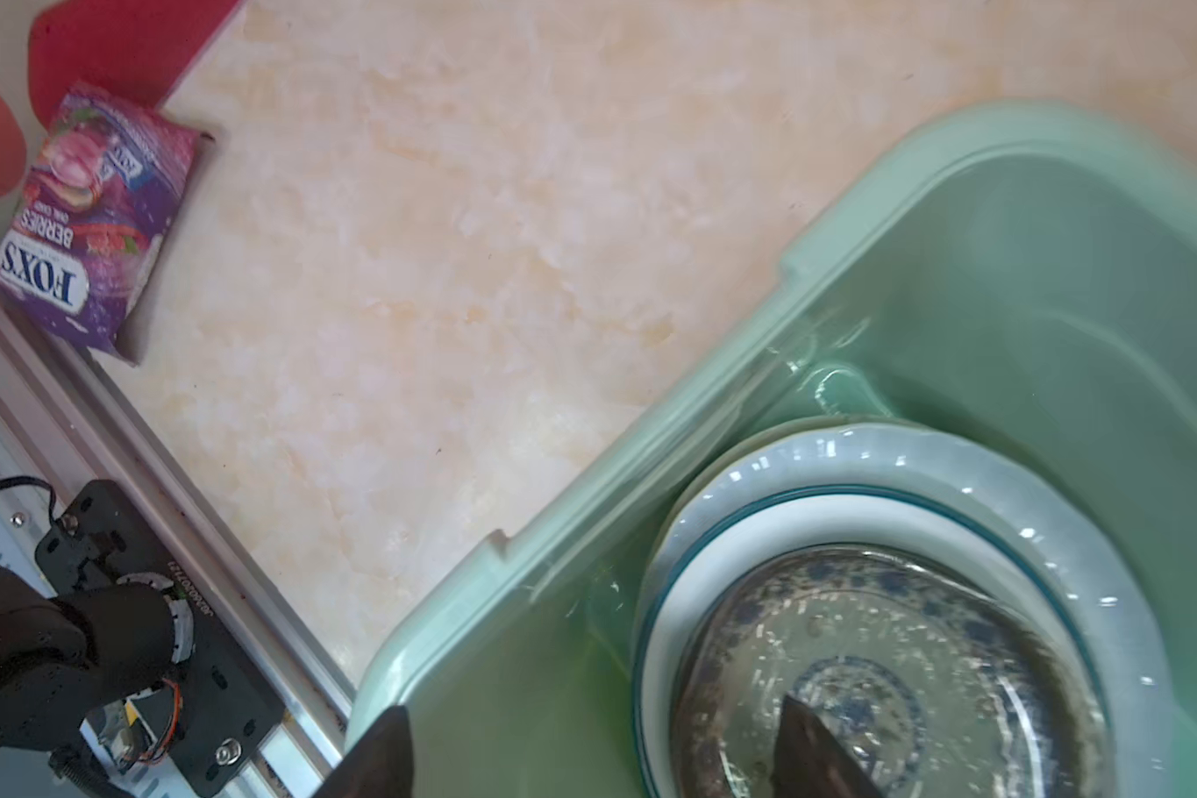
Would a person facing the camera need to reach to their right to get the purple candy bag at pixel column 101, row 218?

yes

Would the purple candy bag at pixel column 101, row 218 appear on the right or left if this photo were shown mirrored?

right

